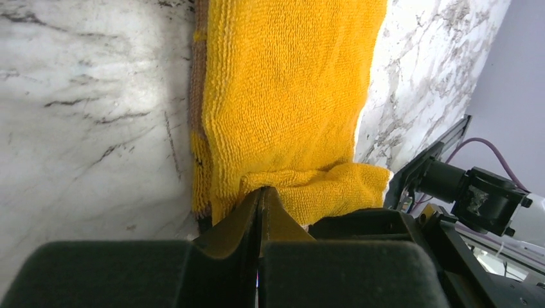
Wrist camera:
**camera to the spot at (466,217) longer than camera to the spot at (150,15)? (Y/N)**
Y

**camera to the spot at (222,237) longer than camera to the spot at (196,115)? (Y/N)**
N

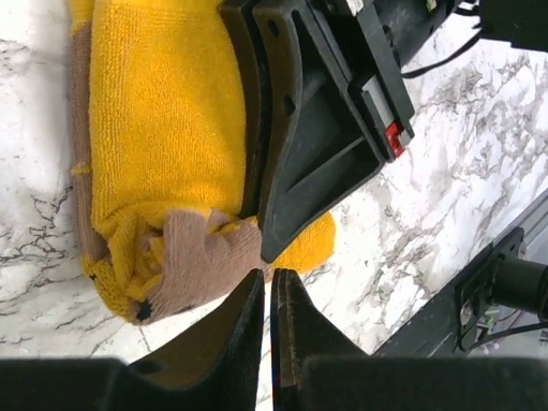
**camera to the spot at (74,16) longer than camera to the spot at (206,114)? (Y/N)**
N

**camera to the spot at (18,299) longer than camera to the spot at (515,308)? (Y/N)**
N

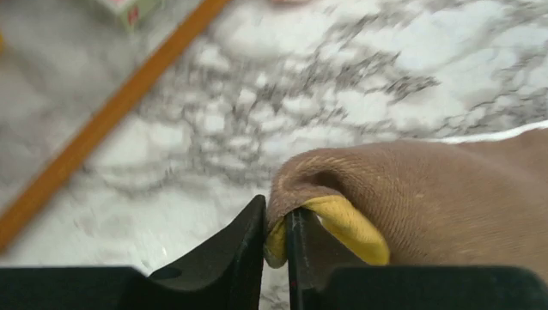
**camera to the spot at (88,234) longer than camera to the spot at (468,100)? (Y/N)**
N

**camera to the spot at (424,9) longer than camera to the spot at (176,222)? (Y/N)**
Y

